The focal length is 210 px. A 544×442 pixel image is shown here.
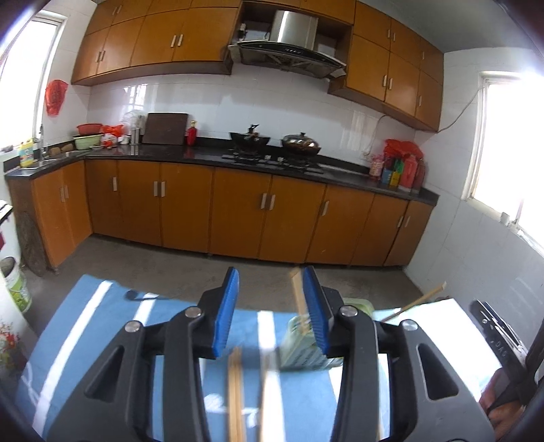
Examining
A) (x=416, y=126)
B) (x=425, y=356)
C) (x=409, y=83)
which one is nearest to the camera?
(x=425, y=356)

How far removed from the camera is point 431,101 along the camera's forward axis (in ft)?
4.13

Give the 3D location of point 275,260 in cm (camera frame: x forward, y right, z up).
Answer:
(157.2, 3.2, -29.1)

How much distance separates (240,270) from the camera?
1.49 m

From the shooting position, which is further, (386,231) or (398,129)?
(398,129)

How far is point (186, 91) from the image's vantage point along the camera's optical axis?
144.9cm

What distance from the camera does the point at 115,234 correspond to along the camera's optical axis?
136.1 cm

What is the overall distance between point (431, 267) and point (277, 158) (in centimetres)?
164.6

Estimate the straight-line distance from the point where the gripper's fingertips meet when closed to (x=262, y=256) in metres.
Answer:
1.44

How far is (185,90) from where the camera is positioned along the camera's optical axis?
144.4 centimetres

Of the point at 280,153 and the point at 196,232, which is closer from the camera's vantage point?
the point at 196,232

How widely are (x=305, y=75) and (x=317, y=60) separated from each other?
16.88 inches

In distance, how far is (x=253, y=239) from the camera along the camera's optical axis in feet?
4.83

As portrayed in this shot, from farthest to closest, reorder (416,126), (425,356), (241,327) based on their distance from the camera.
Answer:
(416,126) → (241,327) → (425,356)

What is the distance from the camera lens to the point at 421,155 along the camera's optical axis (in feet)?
5.22

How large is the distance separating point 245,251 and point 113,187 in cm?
112.0

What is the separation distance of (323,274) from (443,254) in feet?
3.63

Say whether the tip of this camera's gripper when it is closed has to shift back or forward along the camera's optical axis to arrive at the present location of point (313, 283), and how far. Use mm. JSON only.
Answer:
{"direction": "back", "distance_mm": 25}

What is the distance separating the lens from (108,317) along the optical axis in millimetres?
292

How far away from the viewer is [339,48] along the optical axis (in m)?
1.27

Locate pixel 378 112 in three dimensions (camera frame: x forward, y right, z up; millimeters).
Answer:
(1640, 1050, 1066)

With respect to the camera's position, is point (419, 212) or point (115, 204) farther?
point (419, 212)

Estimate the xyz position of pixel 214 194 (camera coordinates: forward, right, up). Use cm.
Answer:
(130.3, -36.4, 17.6)

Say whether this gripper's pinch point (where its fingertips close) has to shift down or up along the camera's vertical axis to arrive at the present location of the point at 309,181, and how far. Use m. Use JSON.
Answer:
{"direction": "up", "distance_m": 0.295}

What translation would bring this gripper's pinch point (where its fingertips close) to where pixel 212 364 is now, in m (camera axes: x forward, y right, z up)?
(0.154, -0.099, -0.207)

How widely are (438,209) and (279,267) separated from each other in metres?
1.52

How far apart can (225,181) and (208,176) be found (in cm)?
11.1
